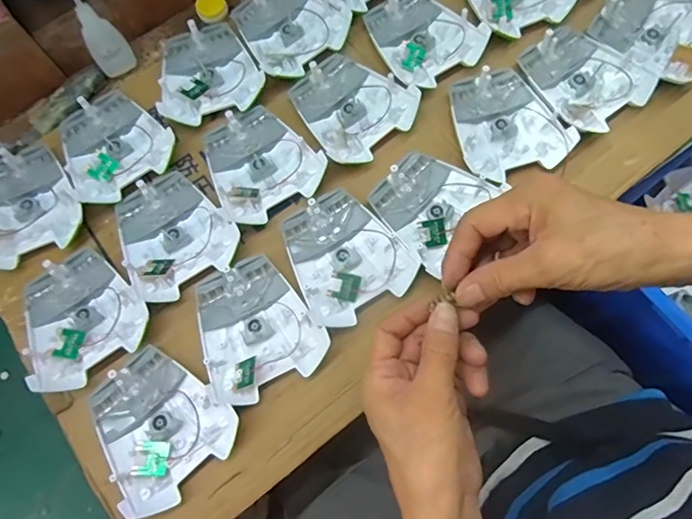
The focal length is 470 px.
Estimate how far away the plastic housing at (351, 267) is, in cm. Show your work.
Edge pixels: (312, 198), (397, 296)
True size ≈ 11.2 cm
Apparent size = √((397 - 312)² + (296 - 198)²) = 130 px
Distance = focal length × true size / apparent size = 470 × 11.2 / 130 = 40.5 cm
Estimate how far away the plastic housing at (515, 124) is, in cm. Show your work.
Edge pixels: (459, 81), (552, 169)
True size ≈ 11.8 cm
Apparent size = √((552 - 459)² + (169 - 81)²) = 128 px
Distance = focal length × true size / apparent size = 470 × 11.8 / 128 = 43.3 cm
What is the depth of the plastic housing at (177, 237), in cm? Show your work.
Edge pixels: (139, 179), (196, 275)
True size ≈ 9.9 cm
Apparent size = √((196 - 139)² + (275 - 179)²) = 112 px
Distance = focal length × true size / apparent size = 470 × 9.9 / 112 = 41.5 cm
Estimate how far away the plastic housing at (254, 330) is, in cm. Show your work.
Edge pixels: (246, 258), (306, 377)
True size ≈ 11.1 cm
Apparent size = √((306 - 246)² + (377 - 258)²) = 133 px
Distance = focal length × true size / apparent size = 470 × 11.1 / 133 = 39.2 cm
